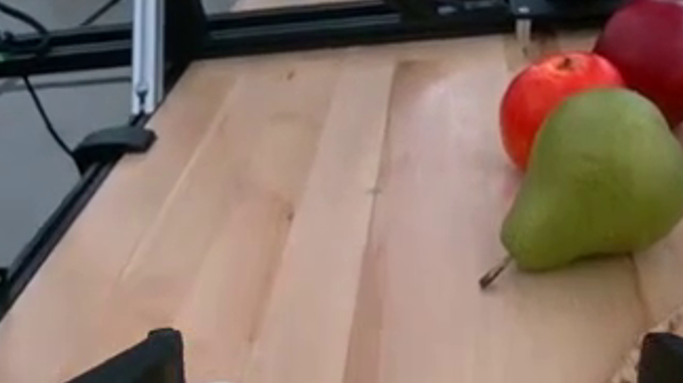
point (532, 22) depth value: 59 cm
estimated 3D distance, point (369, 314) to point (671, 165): 15 cm
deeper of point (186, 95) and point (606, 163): Point (186, 95)
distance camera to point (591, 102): 32 cm
